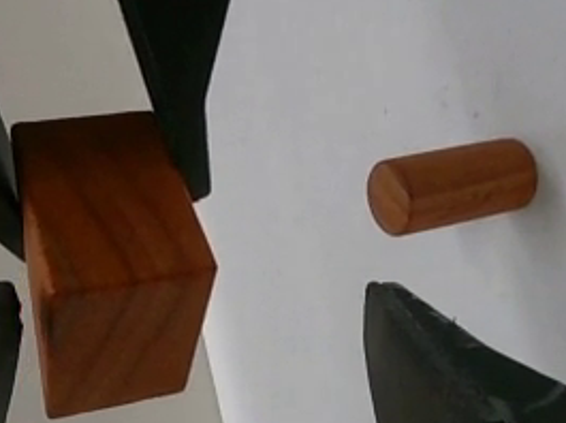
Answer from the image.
<question>Where in the image do you see a small wooden cylinder, and how far from the camera (in inches)? (Use "null" if it's out of view.)</question>
<answer>(451, 186), 12 inches</answer>
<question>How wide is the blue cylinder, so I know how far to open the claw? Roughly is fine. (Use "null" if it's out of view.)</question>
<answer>null</answer>
